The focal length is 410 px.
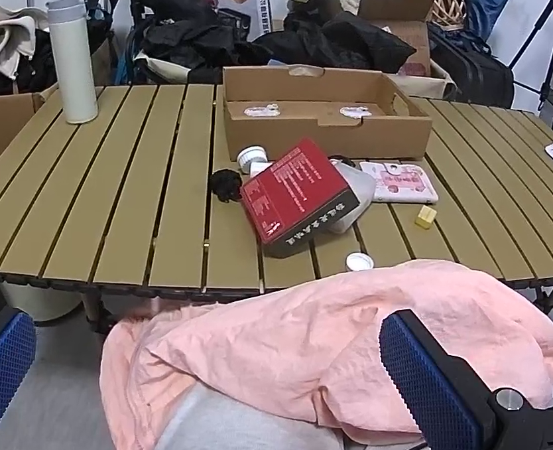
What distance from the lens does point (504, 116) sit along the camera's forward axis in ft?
2.726

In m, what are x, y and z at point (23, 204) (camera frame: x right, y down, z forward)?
(-0.329, -0.023, 0.460)

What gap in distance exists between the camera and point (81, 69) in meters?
0.579

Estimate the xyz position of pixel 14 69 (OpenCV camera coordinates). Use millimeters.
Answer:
(-570, -342, 715)

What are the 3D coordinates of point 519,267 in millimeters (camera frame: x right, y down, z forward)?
(317, 59, 458)

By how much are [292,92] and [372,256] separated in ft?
1.314

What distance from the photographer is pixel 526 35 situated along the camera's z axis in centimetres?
125.5

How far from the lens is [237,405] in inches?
12.09

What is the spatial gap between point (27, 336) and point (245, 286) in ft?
1.036

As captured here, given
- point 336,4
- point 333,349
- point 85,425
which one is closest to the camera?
point 333,349

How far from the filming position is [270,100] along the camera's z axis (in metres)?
0.736

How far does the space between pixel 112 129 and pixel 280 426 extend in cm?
53.3

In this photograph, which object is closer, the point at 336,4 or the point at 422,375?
the point at 422,375

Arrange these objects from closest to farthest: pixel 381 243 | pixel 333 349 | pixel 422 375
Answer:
1. pixel 422 375
2. pixel 333 349
3. pixel 381 243

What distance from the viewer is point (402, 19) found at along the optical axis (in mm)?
923

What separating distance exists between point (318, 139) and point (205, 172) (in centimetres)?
16.7

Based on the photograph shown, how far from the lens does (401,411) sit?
263 millimetres

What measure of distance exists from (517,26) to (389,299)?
150.4 cm

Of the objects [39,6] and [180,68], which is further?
[39,6]

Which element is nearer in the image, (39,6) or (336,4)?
(336,4)

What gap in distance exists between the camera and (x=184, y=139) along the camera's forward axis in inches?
24.18

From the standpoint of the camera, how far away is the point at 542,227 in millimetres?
526

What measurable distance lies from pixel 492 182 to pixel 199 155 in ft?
1.554
